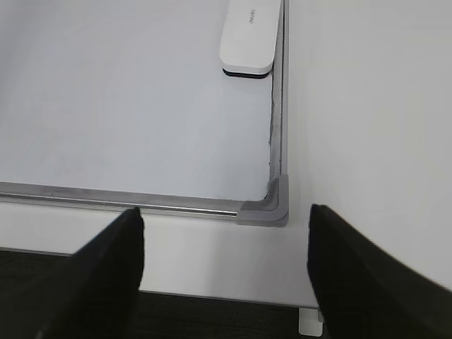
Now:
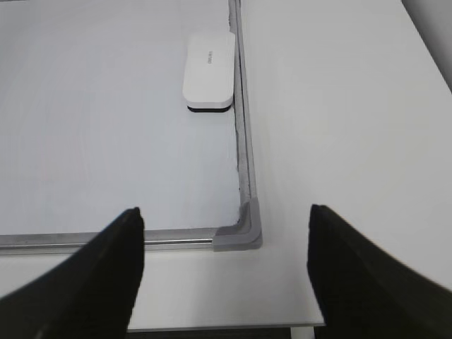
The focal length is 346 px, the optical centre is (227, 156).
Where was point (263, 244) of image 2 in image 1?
[289, 223]
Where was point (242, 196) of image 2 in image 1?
[272, 172]
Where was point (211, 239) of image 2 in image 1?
[236, 213]
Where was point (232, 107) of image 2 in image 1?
[270, 74]
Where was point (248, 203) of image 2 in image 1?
[277, 180]
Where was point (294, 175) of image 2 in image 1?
[330, 154]
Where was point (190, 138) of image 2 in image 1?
[222, 104]
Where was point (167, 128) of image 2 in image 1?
[199, 91]
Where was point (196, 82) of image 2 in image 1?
[235, 44]
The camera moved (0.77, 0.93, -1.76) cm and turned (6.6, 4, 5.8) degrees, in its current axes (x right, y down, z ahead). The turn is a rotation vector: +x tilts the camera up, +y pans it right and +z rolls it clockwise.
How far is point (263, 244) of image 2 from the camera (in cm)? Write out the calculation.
Same point in image 1: (289, 223)
Lens distortion: small
Without the rotation = (289, 223) rotated by (-6.6, -4, -5.8) degrees = (274, 259)
Parallax in y = 259 − 244 = 15 px
Pixels from centre = 259 − 156 = 103 px
Depth = (focal length × move down − pixels from centre × move ahead) / parallax = (346 × 0.93 − 103 × (-1.76)) / 15 = (321.78 − (-181.28)) / 15 = 503.06 / 15 = 33.5 cm
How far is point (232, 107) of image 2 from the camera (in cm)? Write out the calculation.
Same point in image 1: (270, 74)
Lens distortion: small
Without the rotation = (270, 74) rotated by (-6.6, -4, -5.8) degrees = (239, 113)
Parallax in x = 239 − 232 = 7 px, too small to triangulate
Depth by eye ≈ 42.4 cm
